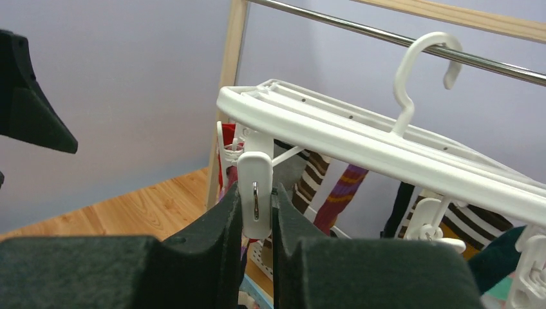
Input: Using depth, how far is the spot at (436, 290) from the spot at (196, 239) (centimetres)?
Output: 6.0
Input: Using depth, how far is the spot at (512, 27) from the spot at (15, 148) (centimetres)?
Output: 82.8
Input: Using depth, how far is the spot at (212, 71) from the spot at (506, 148) (centimetres)?
Output: 73.4
Input: Between the spot at (512, 27) and the spot at (506, 148), which is at greater depth?
Output: spot at (506, 148)
Input: What is the depth value of the spot at (436, 290) (centimetres)?
Output: 3.0
